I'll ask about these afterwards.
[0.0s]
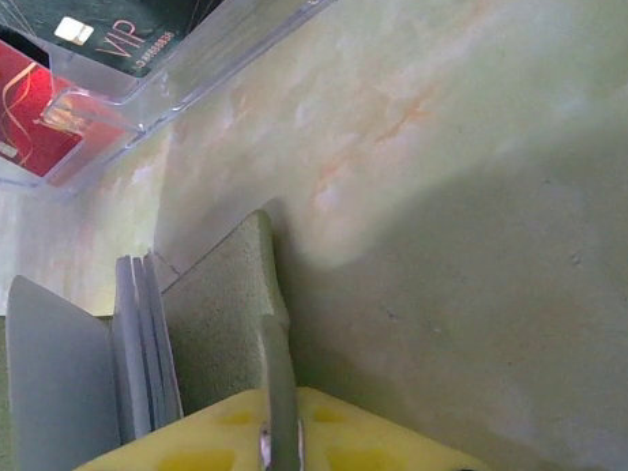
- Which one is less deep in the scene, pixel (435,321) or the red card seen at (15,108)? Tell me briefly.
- It's pixel (435,321).
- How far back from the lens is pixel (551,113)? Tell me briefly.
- Somewhere near 74 millimetres.
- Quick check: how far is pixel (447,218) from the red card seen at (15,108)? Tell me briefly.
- Straight line: 166 millimetres.
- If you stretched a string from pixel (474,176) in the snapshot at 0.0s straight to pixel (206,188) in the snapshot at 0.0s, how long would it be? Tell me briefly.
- They're about 80 millimetres apart.
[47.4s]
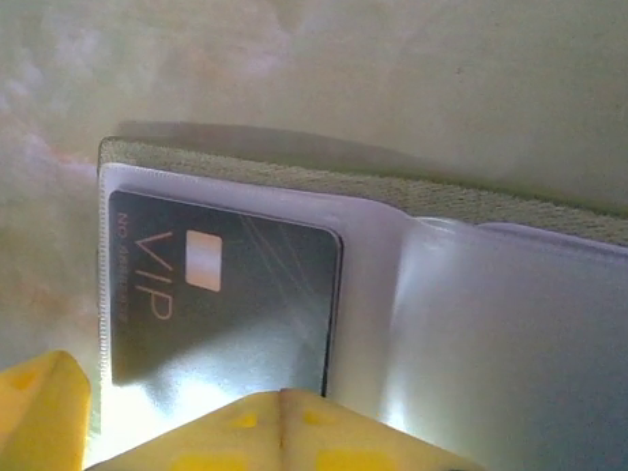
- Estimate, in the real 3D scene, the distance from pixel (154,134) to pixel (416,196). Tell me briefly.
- I get 63 millimetres.
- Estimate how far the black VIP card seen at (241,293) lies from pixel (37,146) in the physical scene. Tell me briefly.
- ~81 millimetres
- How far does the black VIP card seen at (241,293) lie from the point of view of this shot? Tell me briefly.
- Roughly 107 millimetres from the viewpoint.
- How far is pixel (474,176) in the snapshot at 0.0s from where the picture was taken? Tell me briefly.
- The depth is 83 millimetres.
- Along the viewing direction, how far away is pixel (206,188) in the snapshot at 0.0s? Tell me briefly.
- Roughly 142 millimetres from the viewpoint.
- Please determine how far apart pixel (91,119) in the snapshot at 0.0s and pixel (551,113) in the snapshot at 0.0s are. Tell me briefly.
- My estimate is 147 millimetres.
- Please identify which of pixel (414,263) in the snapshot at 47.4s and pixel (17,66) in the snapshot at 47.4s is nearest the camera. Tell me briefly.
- Pixel (414,263) in the snapshot at 47.4s is nearer the lens.
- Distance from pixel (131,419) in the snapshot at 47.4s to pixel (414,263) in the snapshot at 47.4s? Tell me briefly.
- They're about 90 millimetres apart.
